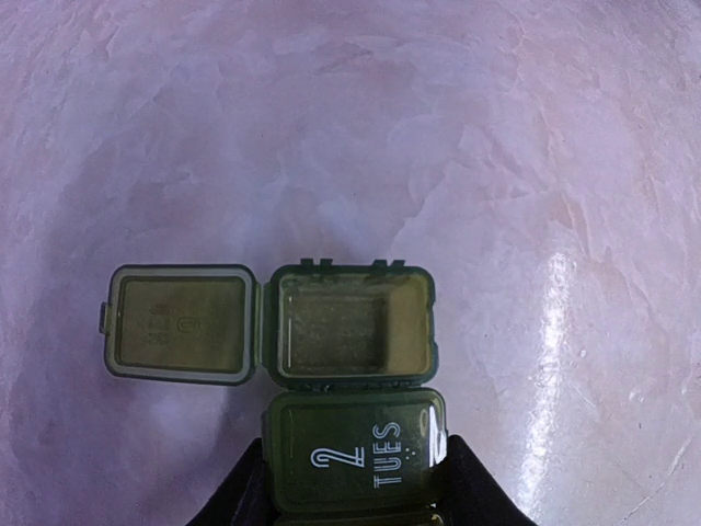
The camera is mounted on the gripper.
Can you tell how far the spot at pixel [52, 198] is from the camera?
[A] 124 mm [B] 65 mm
A
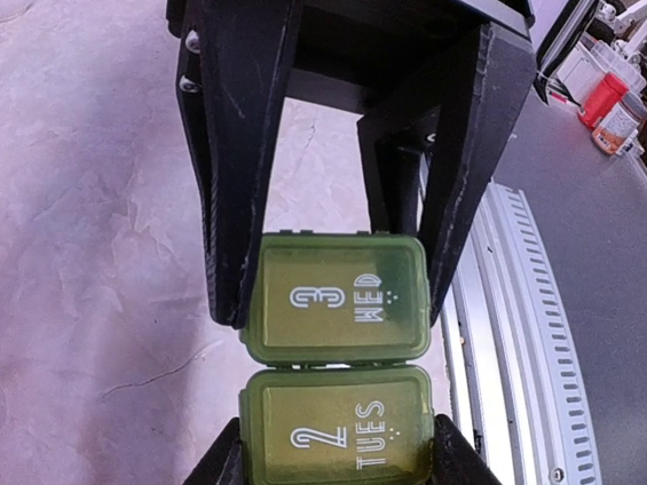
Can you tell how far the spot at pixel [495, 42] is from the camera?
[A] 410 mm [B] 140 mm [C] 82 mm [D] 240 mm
C
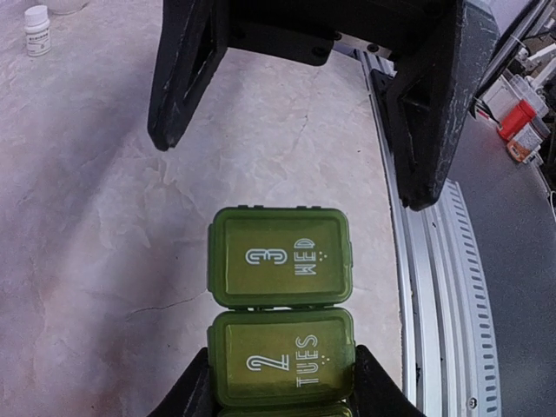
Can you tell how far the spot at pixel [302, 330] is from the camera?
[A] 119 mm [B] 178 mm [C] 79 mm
C
